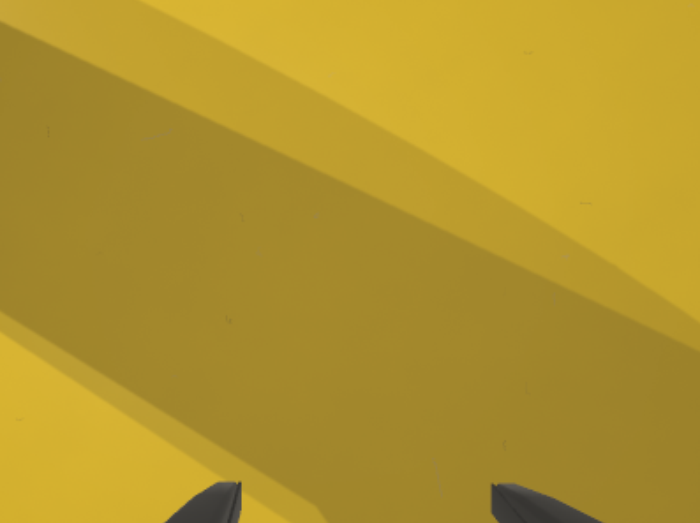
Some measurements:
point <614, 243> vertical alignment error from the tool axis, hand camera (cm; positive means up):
6.6
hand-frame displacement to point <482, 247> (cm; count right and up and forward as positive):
(5.0, 6.4, 6.2)
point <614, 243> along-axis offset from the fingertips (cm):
6.1
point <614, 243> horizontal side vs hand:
right
